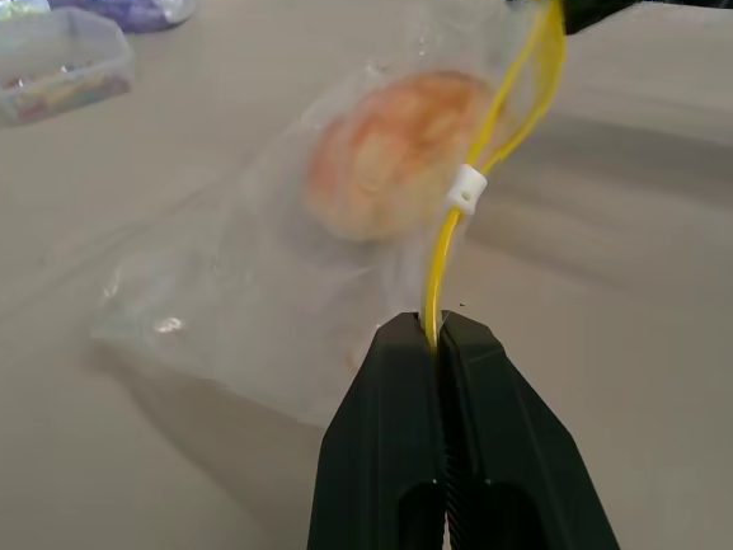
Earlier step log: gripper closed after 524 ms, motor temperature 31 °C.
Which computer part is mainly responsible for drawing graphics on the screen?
The graphics card (GPU)
What depth does the camera see the round orange snack at (399, 153) at, in inches? Roughly is fine.
Roughly 8 inches.
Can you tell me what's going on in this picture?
A dark two-fingered gripper holds a yellow cord with a white bead, in front of a clear plastic bag with a round orange item inside on a pale surface.
Which of the spot at pixel (59, 282) or the spot at pixel (206, 440) is the shorter distance from the camera?
It looks like the spot at pixel (206, 440) is nearer.
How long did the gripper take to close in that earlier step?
524 ms
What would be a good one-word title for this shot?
Drawstring
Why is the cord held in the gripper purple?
It's yellow, not purple.
